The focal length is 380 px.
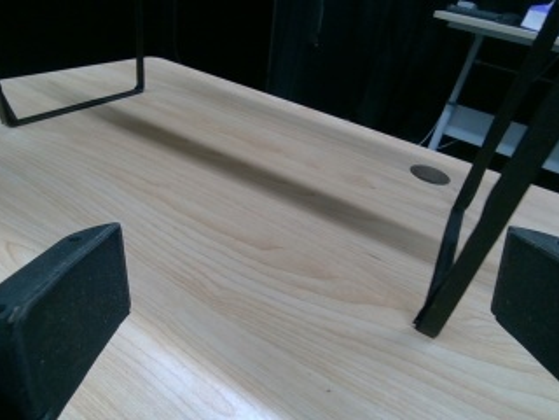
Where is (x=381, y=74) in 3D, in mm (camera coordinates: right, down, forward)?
(546, -724, 2031)

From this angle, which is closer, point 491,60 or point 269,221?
point 269,221

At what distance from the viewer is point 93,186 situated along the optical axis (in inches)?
13.27

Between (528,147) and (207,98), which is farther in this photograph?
(207,98)

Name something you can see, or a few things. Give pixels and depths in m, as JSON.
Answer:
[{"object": "black table leg", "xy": [509, 174], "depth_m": 0.185}]

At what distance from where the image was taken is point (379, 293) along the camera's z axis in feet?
0.925

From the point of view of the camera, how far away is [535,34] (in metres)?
1.177

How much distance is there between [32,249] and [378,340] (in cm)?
24.5

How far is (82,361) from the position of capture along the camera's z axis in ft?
0.237

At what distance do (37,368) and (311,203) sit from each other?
1.051 feet

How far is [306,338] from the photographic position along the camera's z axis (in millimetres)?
238

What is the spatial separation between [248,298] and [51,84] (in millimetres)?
460

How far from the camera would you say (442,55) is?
6.064 feet

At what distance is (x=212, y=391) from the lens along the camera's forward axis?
200 mm

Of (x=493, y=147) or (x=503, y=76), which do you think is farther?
(x=503, y=76)

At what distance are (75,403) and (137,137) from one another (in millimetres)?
309

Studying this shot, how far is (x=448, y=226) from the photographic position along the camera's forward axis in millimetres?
368

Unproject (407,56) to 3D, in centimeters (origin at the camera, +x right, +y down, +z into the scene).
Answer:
(65.4, -78.0, 193.5)
